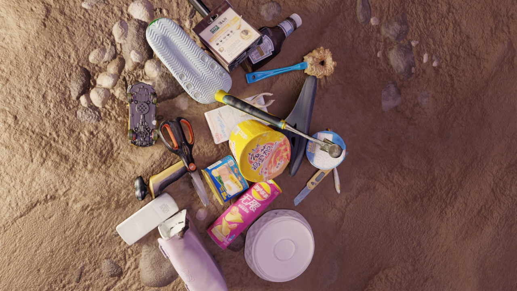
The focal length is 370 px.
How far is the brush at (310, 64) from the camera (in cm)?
98.1
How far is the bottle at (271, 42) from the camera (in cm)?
94.9
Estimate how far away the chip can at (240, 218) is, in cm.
95.6
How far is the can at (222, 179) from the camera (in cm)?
94.2
